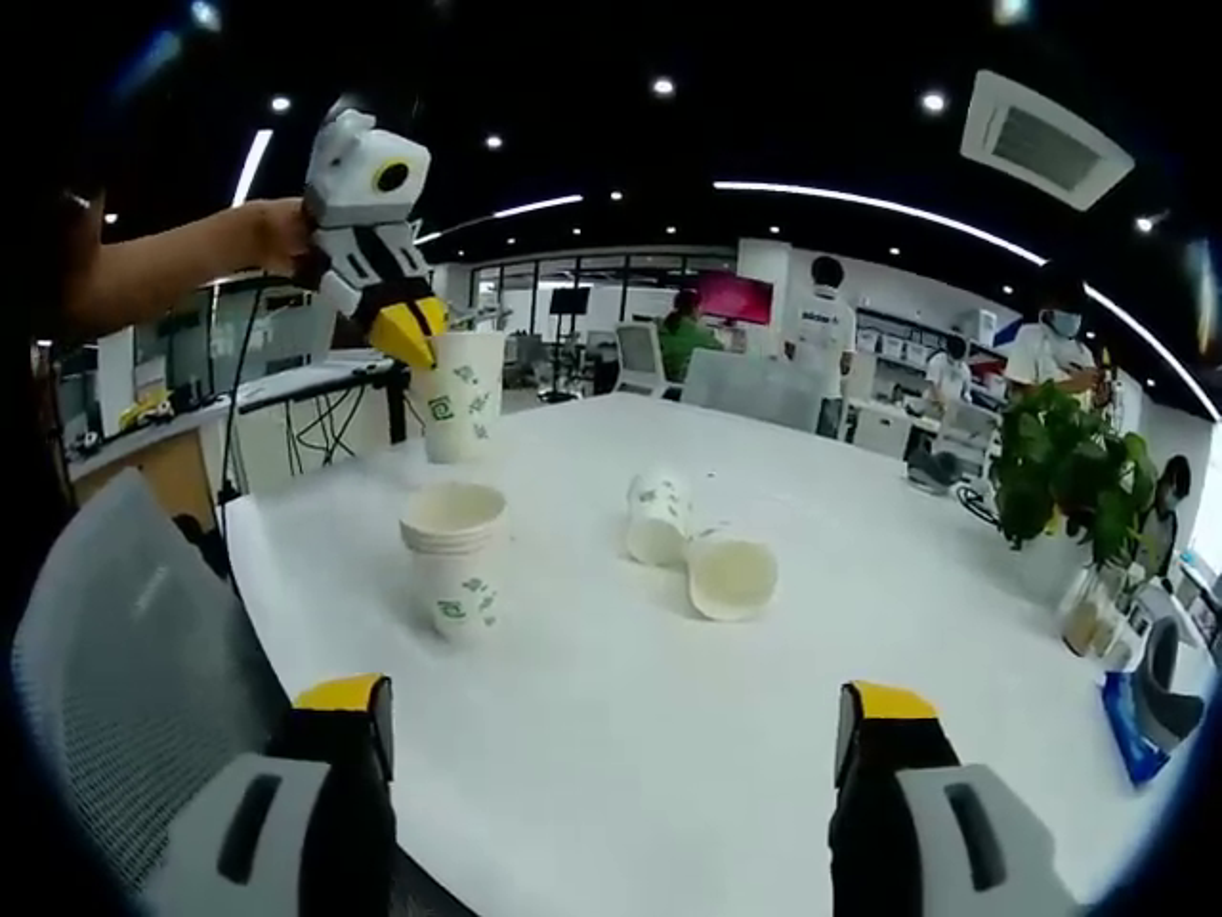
the paper cup at (659, 505) span:
3.8in
required jaw opening for the paper cup at (659, 505):
2.2in
the paper cup at (659, 505) distance from viewpoint:
14.7in
